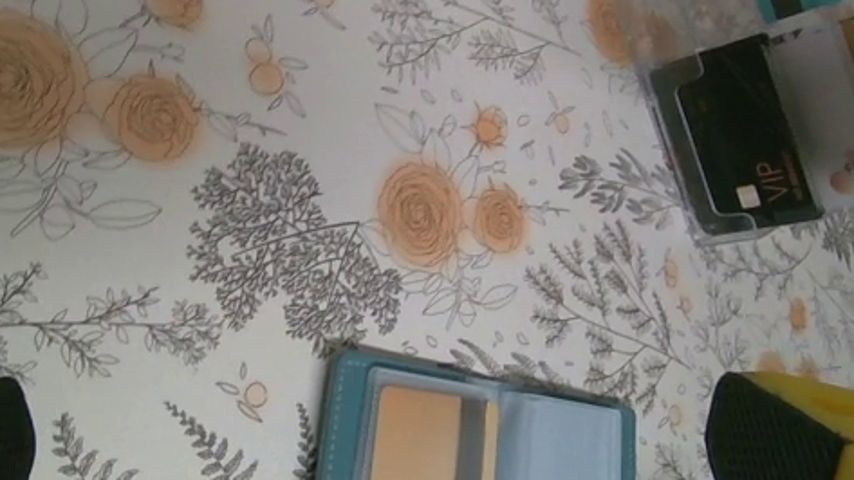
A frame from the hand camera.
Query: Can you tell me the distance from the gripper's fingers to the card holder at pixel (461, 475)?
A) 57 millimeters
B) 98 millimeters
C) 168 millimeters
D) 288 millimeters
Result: C
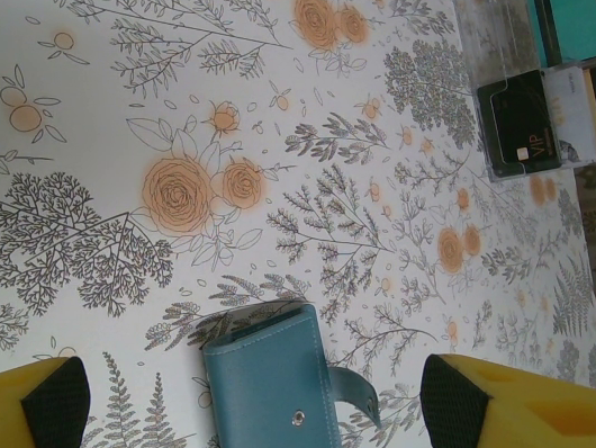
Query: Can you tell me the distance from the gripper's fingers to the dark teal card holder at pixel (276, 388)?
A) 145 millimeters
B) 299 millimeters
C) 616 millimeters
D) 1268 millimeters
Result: A
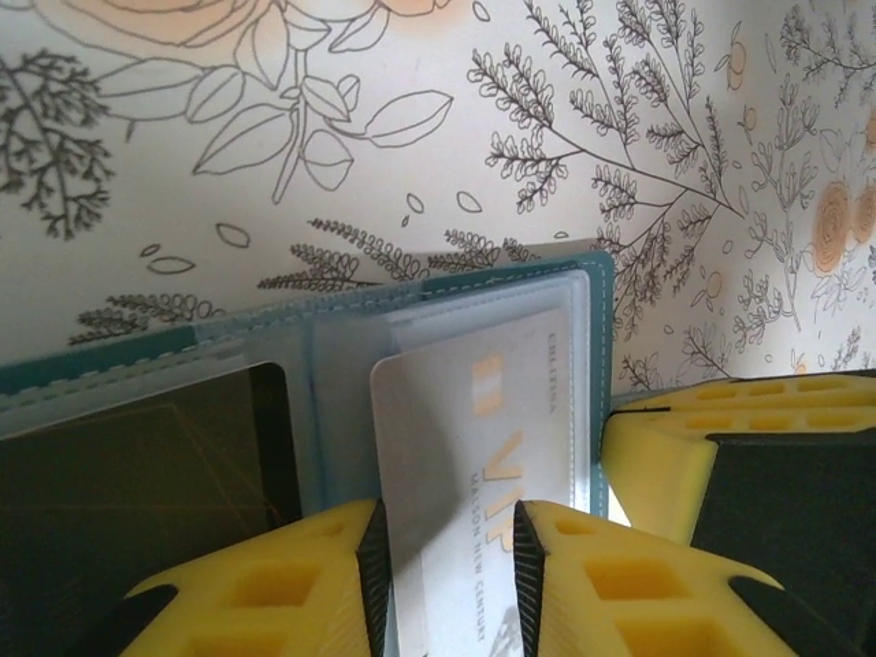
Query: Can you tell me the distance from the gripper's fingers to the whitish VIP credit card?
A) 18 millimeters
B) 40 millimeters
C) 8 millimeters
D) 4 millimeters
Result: A
